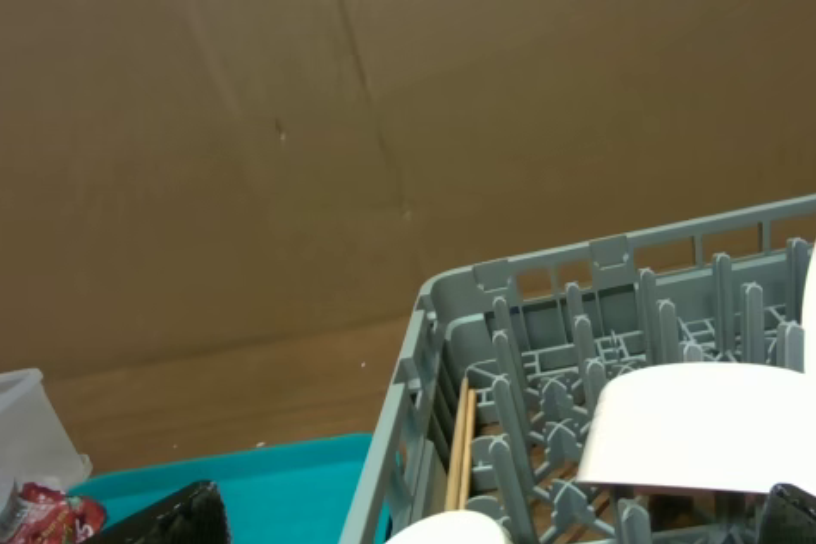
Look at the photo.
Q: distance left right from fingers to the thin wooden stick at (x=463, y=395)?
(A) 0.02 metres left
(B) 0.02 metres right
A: A
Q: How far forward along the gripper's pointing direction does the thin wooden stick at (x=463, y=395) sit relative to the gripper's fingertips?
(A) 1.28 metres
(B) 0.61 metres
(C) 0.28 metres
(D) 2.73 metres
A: C
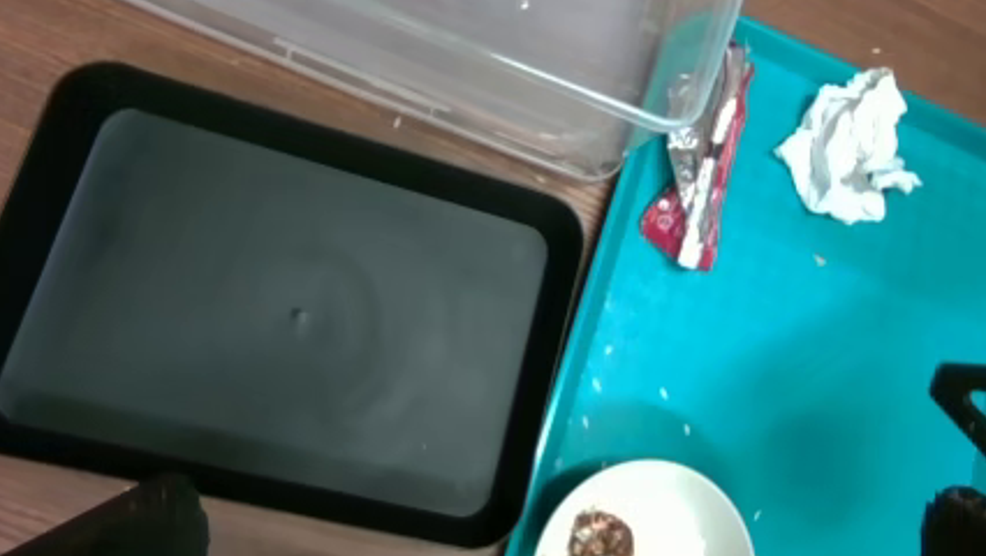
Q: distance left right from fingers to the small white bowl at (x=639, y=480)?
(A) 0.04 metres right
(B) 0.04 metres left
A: A
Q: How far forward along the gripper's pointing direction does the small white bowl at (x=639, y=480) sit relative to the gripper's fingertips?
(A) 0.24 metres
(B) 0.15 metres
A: A
